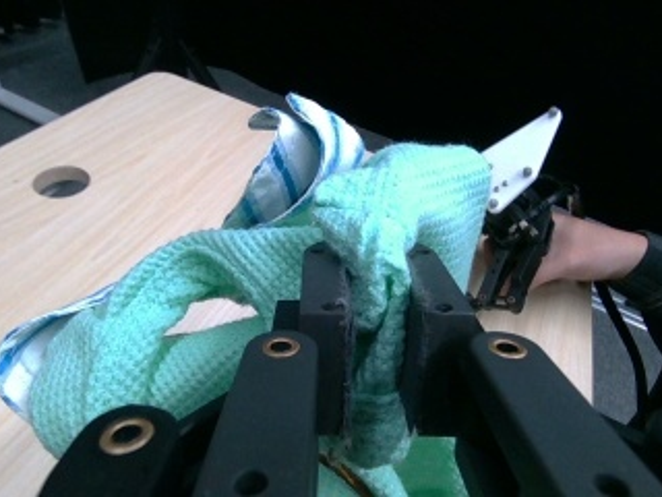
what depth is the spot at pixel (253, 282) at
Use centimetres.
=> 10.9
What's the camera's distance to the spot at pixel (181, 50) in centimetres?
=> 151.7
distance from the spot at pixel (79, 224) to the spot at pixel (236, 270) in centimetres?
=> 35.2
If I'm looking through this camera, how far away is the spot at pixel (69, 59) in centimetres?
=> 186.9
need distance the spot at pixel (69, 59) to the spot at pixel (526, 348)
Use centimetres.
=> 227.6
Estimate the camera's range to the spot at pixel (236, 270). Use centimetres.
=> 11.0
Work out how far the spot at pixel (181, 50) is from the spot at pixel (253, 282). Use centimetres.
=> 163.9
